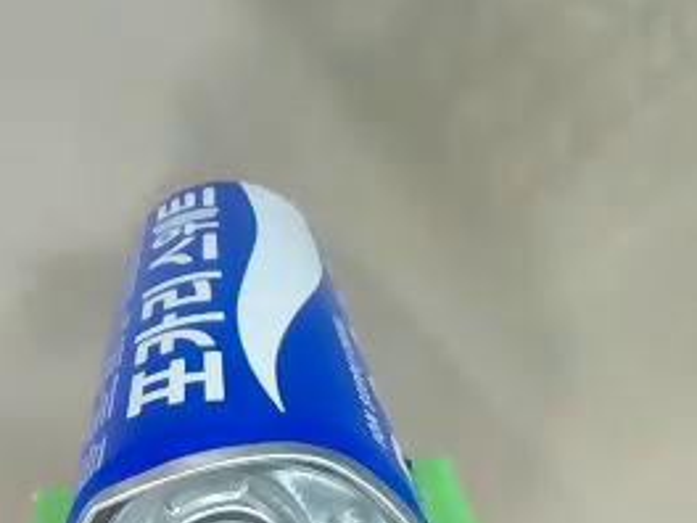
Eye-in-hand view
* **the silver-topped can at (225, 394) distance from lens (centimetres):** 12.4
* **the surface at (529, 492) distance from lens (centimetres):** 30.0
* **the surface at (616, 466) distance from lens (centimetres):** 30.2
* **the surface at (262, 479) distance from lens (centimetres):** 11.6
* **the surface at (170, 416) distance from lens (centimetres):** 12.2
